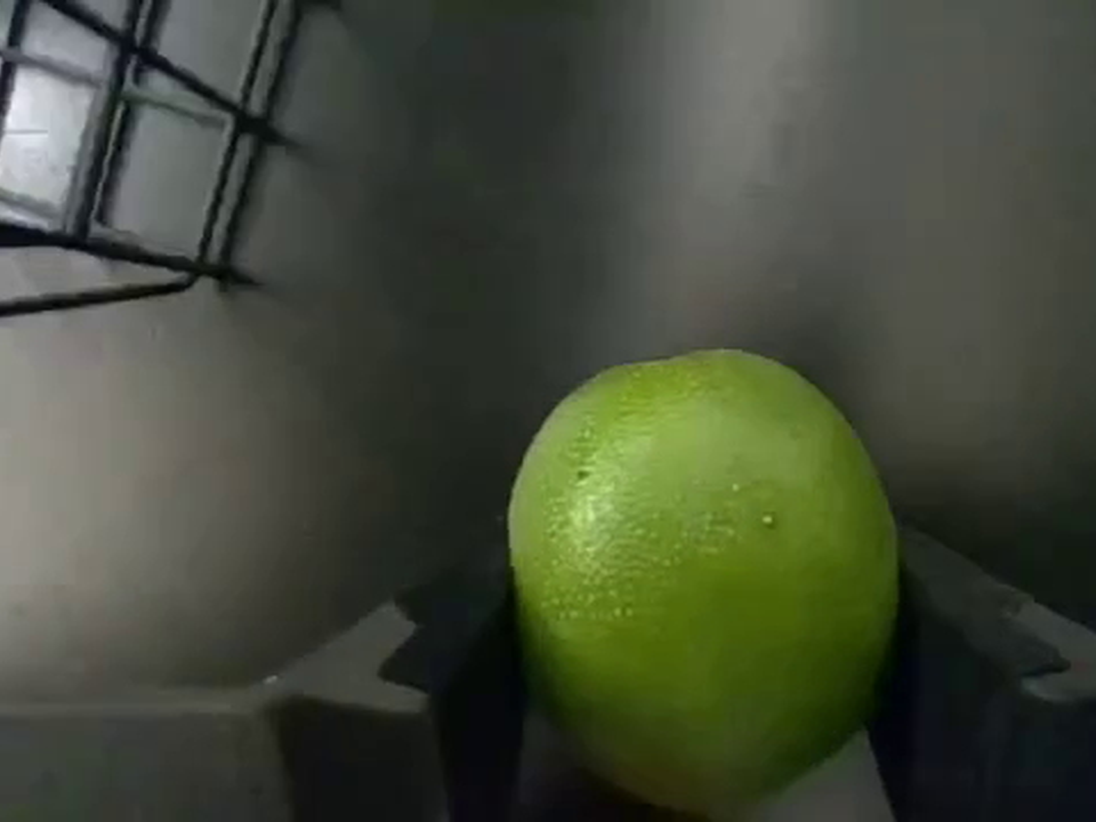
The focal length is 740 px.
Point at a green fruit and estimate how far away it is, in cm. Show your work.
Position in the image: (702, 537)
Edge pixels: (520, 608), (896, 559)
Size in pixels = √((896 - 520)² + (608 - 559)²) = 379 px
Physical size ≈ 4.1 cm
Distance from the camera = focal length × physical size / size in pixels = 740 × 4.1 / 379 = 8.0 cm
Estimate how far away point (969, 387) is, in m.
0.109
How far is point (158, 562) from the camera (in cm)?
13.4
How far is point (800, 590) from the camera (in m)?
0.074
